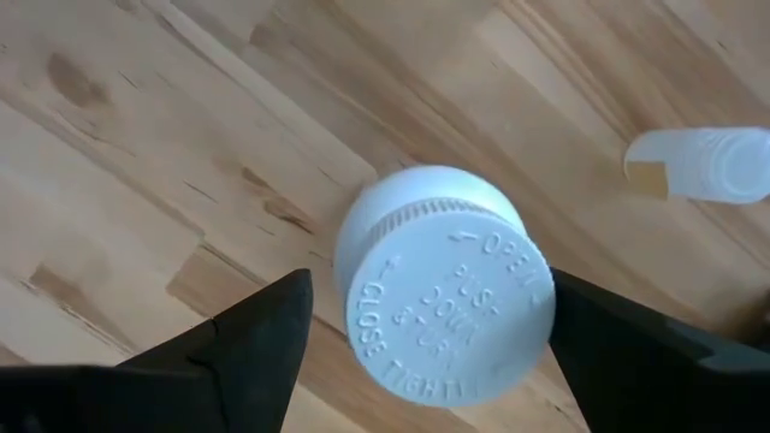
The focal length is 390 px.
### Would a line sliding down from the top of the photo reach the white cap near (442, 272) before the white bottle near (699, 162)?
No.

### With col = int(2 * x / width), which index would the white bottle near (699, 162) get, column 0 or column 1?
Column 1.

### With view-space z negative in front of the camera, would the white cap near (442, 272) or the white bottle near (699, 162) have a z of greater magnitude? Answer the white cap near (442, 272) or the white bottle near (699, 162).
The white bottle.

### Poking the white cap near (442, 272) so it drifts away from the white bottle near (699, 162): left or right side, as the camera sees it?
Right.

### If the two objects were slid sideways until they lined up along the camera's line of sight, which would be blocked from view, the white cap near (442, 272) or the white bottle near (699, 162)?
The white bottle.

